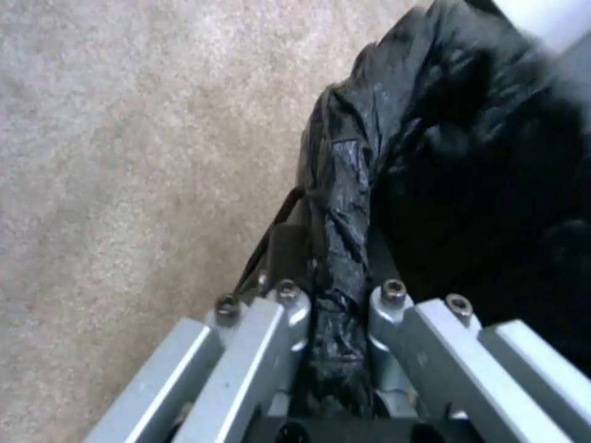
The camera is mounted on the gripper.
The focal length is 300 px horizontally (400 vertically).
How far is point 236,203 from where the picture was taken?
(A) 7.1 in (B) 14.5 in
(B) 14.5 in
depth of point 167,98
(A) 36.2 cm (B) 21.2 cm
(A) 36.2 cm
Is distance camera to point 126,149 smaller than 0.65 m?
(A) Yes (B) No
(A) Yes
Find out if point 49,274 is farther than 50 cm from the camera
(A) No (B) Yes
(A) No
